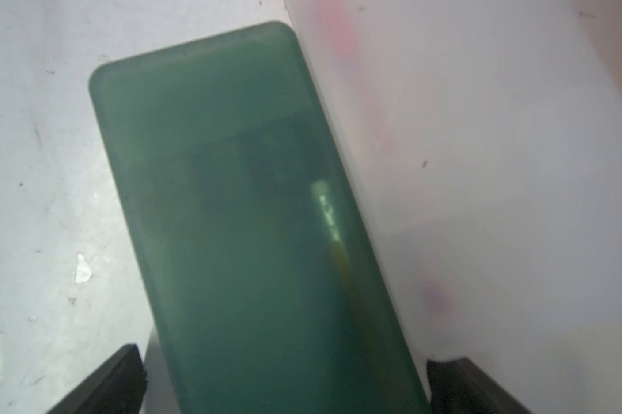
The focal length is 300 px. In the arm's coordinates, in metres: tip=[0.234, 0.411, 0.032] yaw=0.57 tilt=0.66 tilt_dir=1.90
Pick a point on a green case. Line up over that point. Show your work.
Green case: at (295, 376)
Going straight down, the gripper lands at: (278, 353)
Offset right in the image: about 0.006 m
Offset up in the image: about -0.007 m
Image right, in the arm's axes = (cos(yaw), sin(yaw)) = (cos(0.57), sin(0.57)) = (0.842, 0.540)
Image up, in the arm's axes = (-sin(yaw), cos(yaw)) = (-0.540, 0.842)
Move = offset right * image right + offset up * image up = 0.006 * (0.842, 0.540) + (-0.007) * (-0.540, 0.842) = (0.009, -0.003) m
Goal = tip + move = (0.234, 0.411) + (0.009, -0.003) = (0.243, 0.408) m
Distance to move = sqrt(0.009^2 + (-0.003)^2) = 0.009 m
Lined up already (within 0.02 m)? 0.009 < 0.02, so yes
